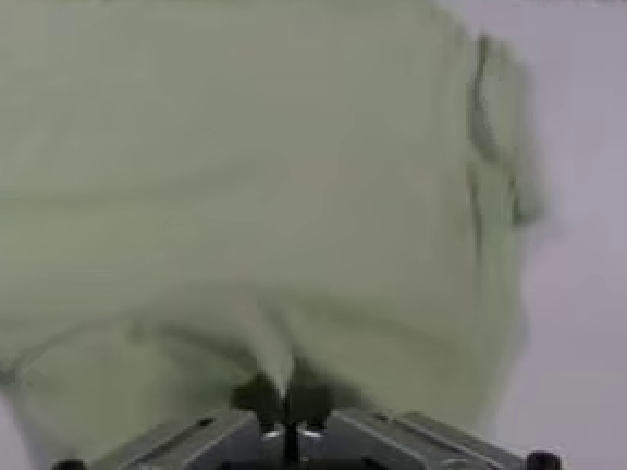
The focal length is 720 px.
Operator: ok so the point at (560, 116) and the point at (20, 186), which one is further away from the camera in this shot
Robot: The point at (560, 116).
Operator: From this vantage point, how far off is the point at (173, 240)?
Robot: About 35.5 centimetres.
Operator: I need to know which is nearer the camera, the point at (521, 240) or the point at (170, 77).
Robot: The point at (521, 240).
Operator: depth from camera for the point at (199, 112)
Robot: About 45.8 centimetres.
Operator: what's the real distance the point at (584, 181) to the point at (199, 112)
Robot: About 23.7 centimetres.
